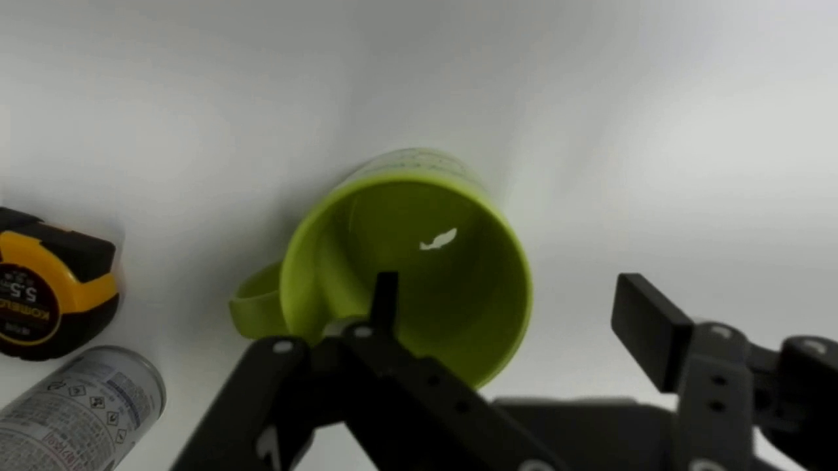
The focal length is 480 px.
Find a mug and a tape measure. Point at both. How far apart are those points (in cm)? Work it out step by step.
Mug: at (411, 221), depth ≈ 24.4 cm
Tape measure: at (59, 296), depth ≈ 23.3 cm
Difference across the image ≈ 17.4 cm
Depth difference = 24.4 − 23.3 = 1.1 cm
Total distance = √(difference across the image² + depth difference²) = √(17.4² + 1.1²) = 17.4 cm
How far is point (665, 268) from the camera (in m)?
0.25
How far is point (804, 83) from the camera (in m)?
0.23
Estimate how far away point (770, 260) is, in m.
0.25
